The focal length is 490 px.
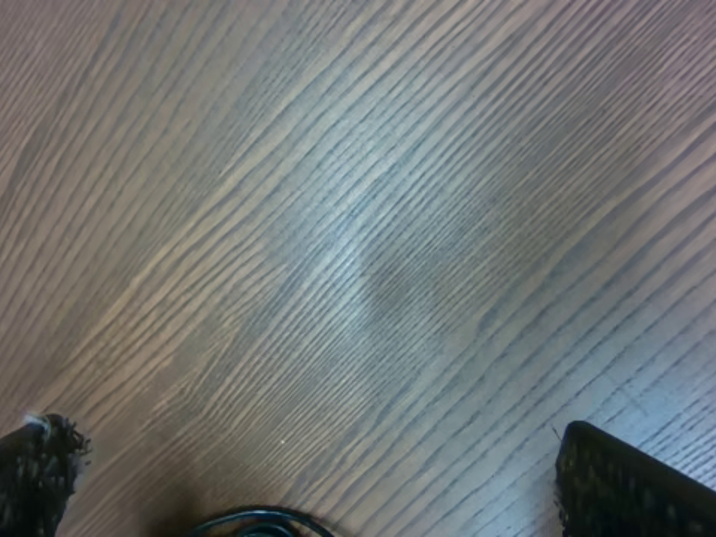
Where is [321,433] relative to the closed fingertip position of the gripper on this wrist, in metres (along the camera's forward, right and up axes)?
(0.200, -0.016, -0.066)

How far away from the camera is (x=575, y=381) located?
26.5cm

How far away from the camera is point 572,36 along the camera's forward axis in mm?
247

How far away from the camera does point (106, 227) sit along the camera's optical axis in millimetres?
305

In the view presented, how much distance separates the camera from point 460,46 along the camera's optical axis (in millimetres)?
257

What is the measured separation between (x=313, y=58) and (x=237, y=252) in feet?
0.40

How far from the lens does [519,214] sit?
0.856 feet

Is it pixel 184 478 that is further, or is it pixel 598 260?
pixel 184 478

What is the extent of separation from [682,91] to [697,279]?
92mm

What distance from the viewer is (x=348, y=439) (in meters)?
0.29

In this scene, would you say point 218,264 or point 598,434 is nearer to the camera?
point 598,434

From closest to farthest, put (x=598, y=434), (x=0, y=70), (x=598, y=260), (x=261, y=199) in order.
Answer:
(x=598, y=434) → (x=598, y=260) → (x=261, y=199) → (x=0, y=70)

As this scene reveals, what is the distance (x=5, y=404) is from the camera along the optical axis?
33.6cm

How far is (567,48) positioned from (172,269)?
10.00 inches

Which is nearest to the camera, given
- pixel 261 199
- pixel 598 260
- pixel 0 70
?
pixel 598 260

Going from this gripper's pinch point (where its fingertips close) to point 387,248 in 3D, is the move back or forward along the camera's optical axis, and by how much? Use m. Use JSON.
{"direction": "forward", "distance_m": 0.180}

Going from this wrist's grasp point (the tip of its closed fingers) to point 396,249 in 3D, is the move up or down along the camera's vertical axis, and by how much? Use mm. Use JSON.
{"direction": "up", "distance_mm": 45}

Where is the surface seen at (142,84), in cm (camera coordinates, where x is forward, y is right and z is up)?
(29.0, -13.4, 11.4)

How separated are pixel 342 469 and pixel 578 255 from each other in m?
0.18

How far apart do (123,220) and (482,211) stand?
22.1cm

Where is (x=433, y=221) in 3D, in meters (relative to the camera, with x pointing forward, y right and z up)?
(0.269, 0.041, 0.026)

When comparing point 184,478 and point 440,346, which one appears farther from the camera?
point 184,478

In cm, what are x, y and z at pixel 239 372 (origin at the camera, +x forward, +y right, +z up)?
(30.0, -7.5, -6.5)

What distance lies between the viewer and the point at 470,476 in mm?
281

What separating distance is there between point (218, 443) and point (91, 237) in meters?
0.16

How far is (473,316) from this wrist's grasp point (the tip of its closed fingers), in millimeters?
190

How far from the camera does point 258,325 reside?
294mm
